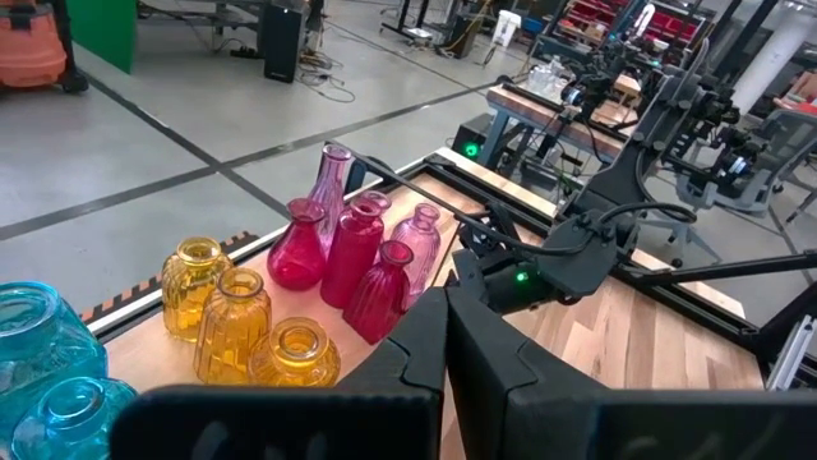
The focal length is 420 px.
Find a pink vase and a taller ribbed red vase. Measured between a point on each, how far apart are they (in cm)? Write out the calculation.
Pink vase: pixel (375, 311), depth ≈ 44.9 cm
Taller ribbed red vase: pixel (359, 231), depth ≈ 43.0 cm
Offset across the image ≈ 8.7 cm
Depth offset = 44.9 - 43.0 = 1.9 cm
Distance = sqrt(offset across the image^2 + depth offset^2) = sqrt(8.7^2 + 1.9^2) = 8.9 cm
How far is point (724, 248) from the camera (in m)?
3.305
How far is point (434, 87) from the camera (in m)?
4.610
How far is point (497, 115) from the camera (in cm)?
210.1
